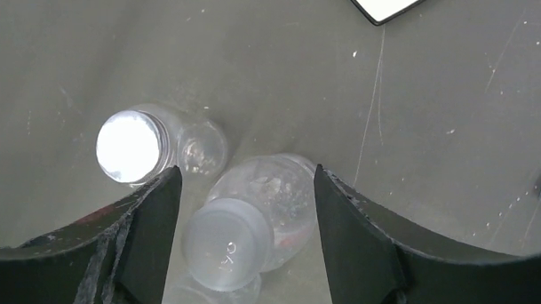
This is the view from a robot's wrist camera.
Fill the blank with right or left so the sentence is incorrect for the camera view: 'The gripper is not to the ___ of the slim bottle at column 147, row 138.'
right

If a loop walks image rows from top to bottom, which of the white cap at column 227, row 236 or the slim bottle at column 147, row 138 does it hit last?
the white cap

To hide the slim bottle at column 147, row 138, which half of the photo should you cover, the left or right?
left

